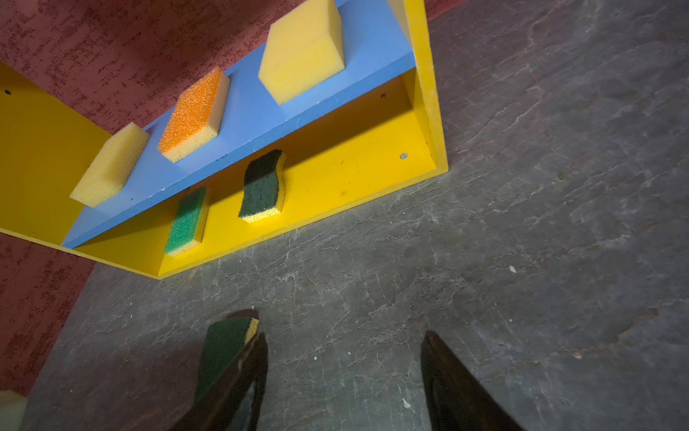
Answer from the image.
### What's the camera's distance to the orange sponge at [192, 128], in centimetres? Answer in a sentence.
Looking through the camera, the orange sponge at [192, 128] is about 25.3 centimetres away.

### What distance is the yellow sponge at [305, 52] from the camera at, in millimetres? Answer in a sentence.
Along the camera's viewing axis, the yellow sponge at [305, 52] is 195 millimetres out.

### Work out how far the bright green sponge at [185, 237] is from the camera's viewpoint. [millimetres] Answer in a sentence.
The distance between the lens and the bright green sponge at [185, 237] is 407 millimetres.

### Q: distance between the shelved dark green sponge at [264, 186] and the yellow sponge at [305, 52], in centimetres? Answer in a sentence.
The real-world distance between the shelved dark green sponge at [264, 186] and the yellow sponge at [305, 52] is approximately 21.2 centimetres.

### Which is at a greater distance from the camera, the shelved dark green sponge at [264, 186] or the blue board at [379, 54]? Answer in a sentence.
Between the shelved dark green sponge at [264, 186] and the blue board at [379, 54], the object deeper in the scene is the shelved dark green sponge.

